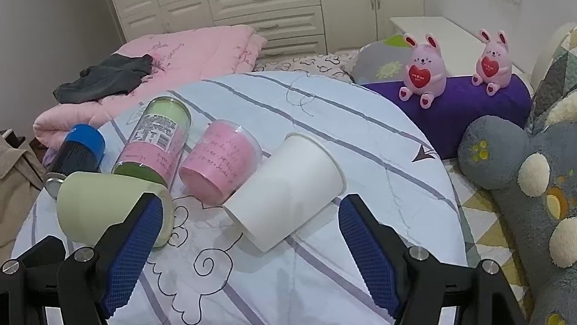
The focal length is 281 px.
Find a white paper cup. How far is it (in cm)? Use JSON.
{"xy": [286, 198], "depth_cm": 20.5}
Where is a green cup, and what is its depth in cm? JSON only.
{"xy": [100, 212], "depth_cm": 21.3}
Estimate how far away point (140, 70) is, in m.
1.110
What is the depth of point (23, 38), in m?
1.874
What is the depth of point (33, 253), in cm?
9.2
